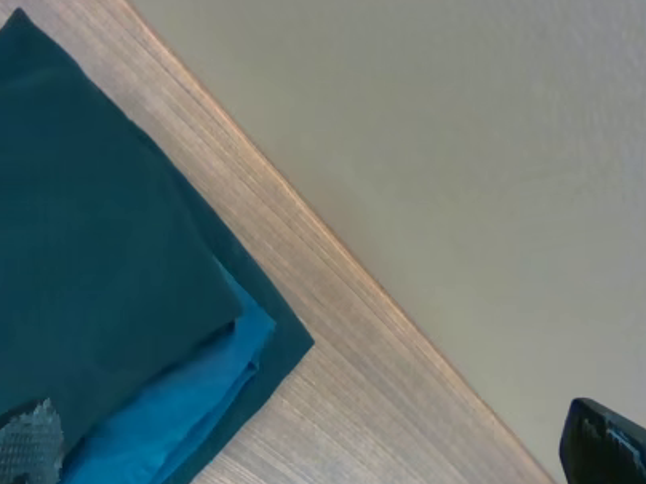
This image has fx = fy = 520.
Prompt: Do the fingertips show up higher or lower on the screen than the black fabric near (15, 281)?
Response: Lower

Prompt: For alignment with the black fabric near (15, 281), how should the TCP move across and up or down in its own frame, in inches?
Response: Left 5.0 inches / down 1.5 inches

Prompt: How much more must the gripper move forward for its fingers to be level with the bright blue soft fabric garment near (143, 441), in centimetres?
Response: 12.4 centimetres

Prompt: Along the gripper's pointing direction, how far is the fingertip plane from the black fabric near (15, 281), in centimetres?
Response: 11.7 centimetres

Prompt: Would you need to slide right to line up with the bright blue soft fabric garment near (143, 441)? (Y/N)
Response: N

